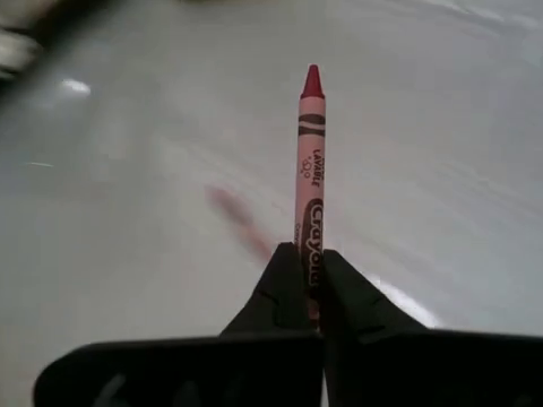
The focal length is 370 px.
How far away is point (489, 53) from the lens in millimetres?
246

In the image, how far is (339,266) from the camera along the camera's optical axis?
8.9 centimetres

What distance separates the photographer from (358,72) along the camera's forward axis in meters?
0.276

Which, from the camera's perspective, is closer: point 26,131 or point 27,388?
point 27,388

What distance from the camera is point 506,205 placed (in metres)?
0.195

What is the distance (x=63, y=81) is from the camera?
0.396 metres

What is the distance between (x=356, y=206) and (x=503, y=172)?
84mm

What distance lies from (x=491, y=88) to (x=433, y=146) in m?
0.056

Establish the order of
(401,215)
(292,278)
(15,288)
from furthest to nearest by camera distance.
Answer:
(15,288), (401,215), (292,278)

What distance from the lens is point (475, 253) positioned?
0.617ft

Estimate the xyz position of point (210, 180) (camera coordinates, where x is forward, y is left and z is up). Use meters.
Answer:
(0.271, 0.045, 0.017)

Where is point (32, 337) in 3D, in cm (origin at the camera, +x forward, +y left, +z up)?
(25.0, 16.5, -9.2)

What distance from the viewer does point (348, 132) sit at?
0.253 meters

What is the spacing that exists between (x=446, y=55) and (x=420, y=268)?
0.160 m

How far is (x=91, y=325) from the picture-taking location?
0.788ft

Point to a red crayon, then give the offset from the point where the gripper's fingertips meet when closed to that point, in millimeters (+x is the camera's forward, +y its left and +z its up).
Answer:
[310, 158], offset (-8, 0, 31)

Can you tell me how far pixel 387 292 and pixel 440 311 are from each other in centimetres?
2.7

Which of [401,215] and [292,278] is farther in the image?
[401,215]
